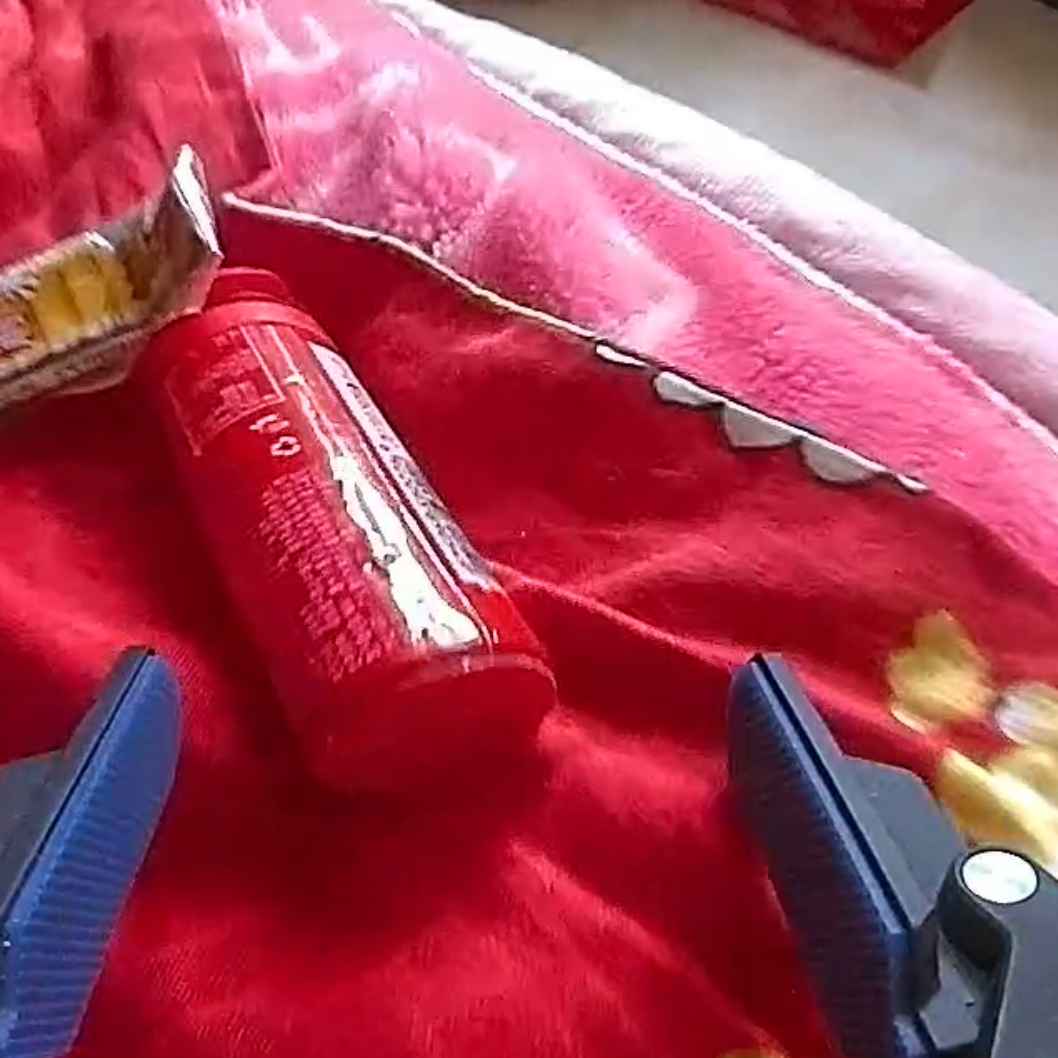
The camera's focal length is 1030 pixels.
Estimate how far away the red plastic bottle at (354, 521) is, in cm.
14.4
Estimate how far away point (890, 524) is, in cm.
13.9
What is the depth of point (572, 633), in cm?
14.0
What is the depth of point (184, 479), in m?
0.153
